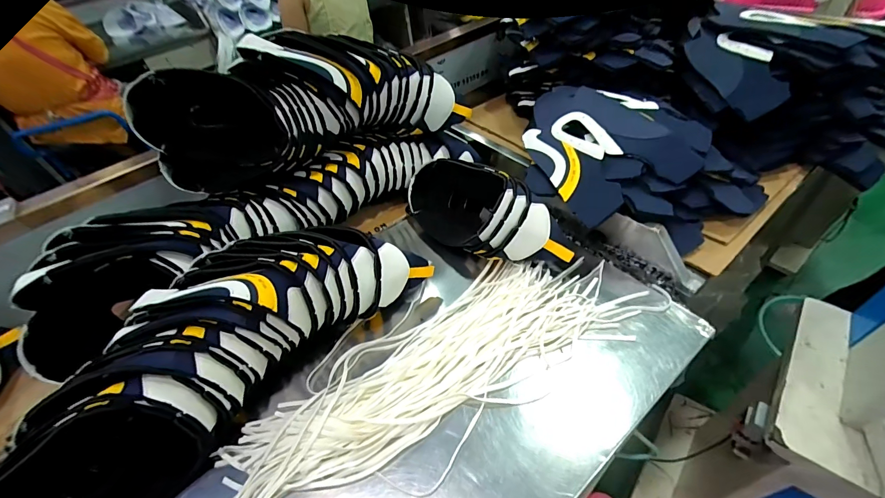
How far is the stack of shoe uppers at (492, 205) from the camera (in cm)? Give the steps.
Endpoints: (407, 202), (575, 251)
True size ≈ 29.7 cm
Apparent size = √((575 - 407)² + (251 - 202)²) = 175 px
Focal length ≈ 370 px
Distance from the camera = focal length · true size / apparent size = 370 · 29.7 / 175 = 62.8 cm
